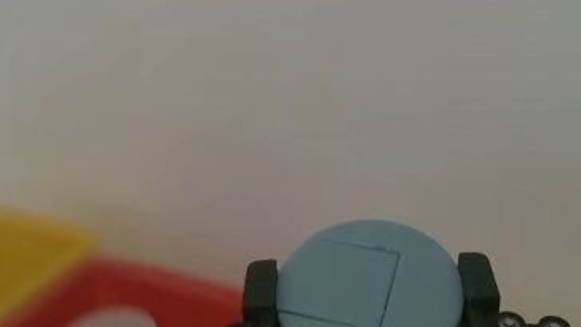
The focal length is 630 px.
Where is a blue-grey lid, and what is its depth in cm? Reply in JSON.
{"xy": [371, 291], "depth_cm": 16.1}
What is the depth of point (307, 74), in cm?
36.5
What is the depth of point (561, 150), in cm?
33.0
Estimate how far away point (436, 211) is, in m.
0.37
